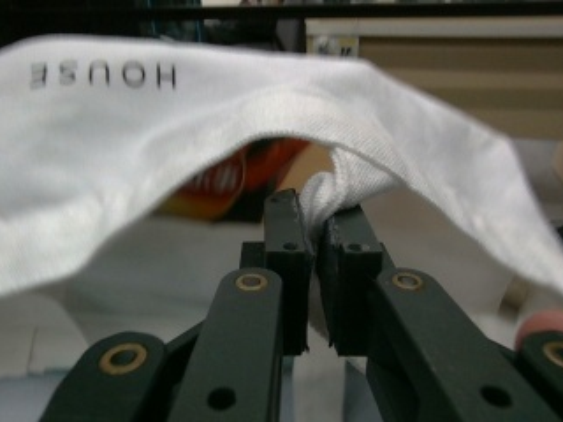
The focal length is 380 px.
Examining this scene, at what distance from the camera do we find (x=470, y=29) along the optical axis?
50.02 inches

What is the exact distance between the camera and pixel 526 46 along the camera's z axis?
4.210ft

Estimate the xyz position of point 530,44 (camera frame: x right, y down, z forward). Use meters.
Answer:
(0.847, -0.566, 1.278)

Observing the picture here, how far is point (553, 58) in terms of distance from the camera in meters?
1.283

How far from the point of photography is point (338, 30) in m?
1.373

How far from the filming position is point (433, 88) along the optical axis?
142.0 cm

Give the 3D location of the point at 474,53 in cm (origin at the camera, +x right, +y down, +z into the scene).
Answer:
(67.9, -55.5, 132.9)

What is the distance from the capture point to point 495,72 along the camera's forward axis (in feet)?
4.426

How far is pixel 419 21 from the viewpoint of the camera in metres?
1.301

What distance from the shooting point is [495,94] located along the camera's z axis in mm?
1387

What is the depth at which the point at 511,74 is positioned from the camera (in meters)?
1.340
